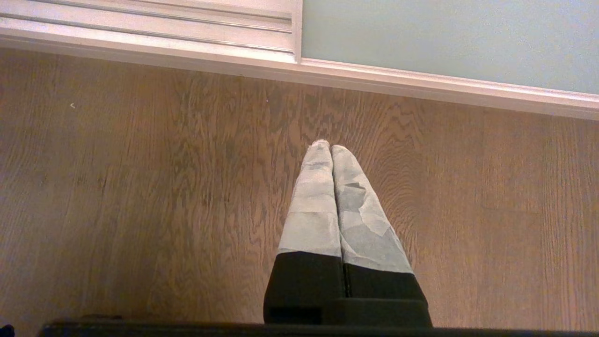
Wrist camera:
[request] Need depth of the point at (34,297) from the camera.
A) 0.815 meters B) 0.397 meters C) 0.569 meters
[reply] C) 0.569 meters
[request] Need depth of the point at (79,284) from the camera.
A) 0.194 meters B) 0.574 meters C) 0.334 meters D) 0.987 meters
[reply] B) 0.574 meters
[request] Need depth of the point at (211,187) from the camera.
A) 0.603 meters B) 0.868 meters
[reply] A) 0.603 meters
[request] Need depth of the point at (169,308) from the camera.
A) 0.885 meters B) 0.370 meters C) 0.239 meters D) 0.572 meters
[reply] D) 0.572 meters
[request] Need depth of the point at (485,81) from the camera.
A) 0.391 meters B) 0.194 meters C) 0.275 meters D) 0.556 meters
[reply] D) 0.556 meters
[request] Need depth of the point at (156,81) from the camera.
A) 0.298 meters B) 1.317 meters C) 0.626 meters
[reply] C) 0.626 meters
